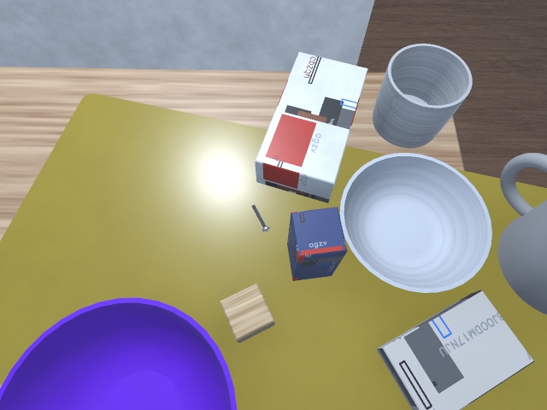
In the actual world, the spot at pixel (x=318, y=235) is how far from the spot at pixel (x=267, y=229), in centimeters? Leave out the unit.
7.5
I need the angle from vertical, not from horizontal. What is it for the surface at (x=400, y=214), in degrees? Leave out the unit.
90
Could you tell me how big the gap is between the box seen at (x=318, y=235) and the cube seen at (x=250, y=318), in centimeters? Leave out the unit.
2.6
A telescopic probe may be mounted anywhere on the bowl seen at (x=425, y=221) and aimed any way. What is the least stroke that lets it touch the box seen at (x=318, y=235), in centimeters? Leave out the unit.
0.8
